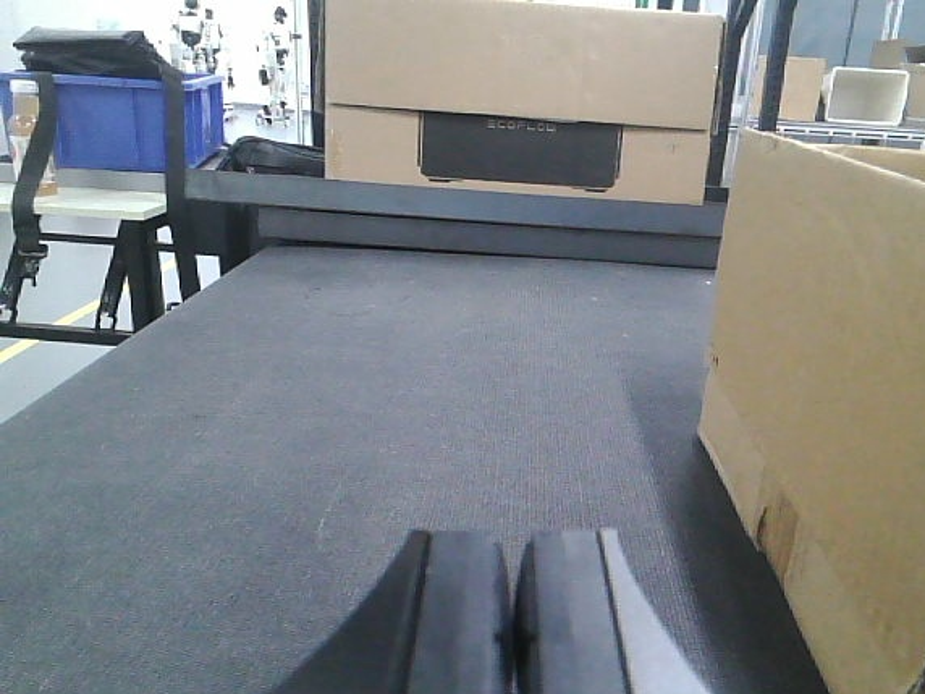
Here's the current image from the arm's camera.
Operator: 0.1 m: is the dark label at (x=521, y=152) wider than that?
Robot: Nope.
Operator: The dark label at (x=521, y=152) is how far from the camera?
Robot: Roughly 111.6 cm from the viewpoint.
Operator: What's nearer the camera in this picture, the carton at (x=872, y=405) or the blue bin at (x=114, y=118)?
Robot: That's the carton.
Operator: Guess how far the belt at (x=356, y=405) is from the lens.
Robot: Maybe 57.6 cm.
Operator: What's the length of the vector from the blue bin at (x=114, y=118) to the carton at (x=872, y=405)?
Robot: Approximately 140.0 cm.
